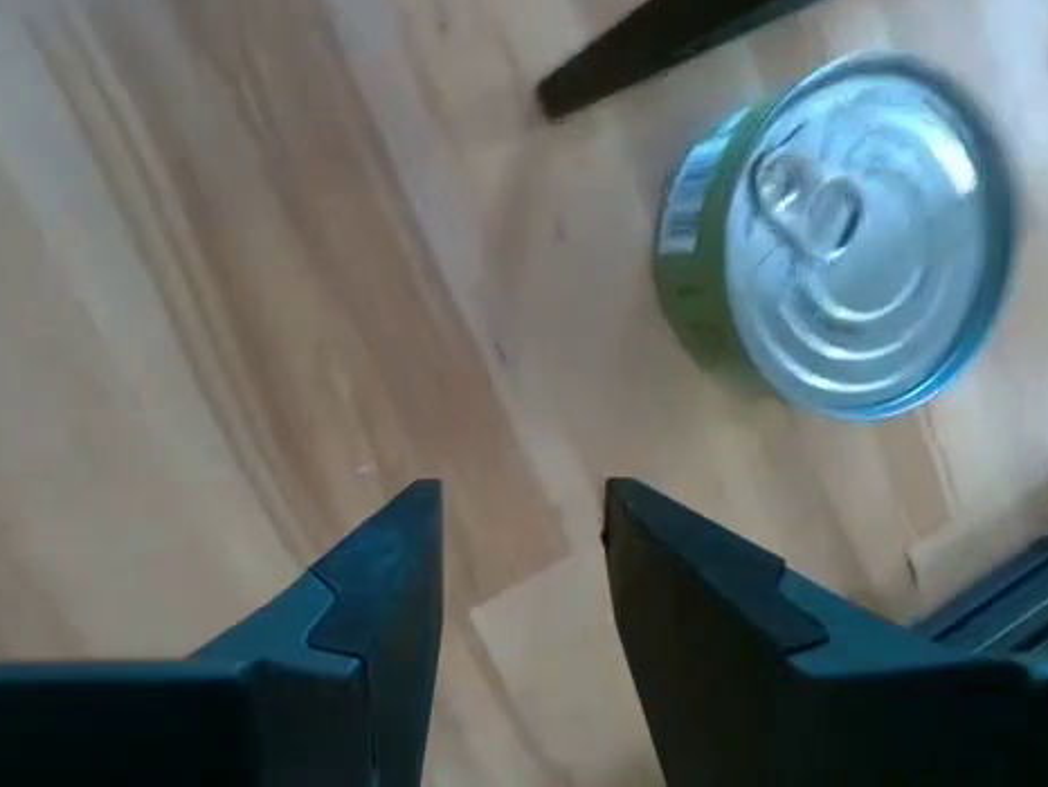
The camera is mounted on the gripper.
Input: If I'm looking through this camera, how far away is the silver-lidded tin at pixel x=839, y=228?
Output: 16.9 cm
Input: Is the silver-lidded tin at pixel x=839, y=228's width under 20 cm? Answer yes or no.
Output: yes
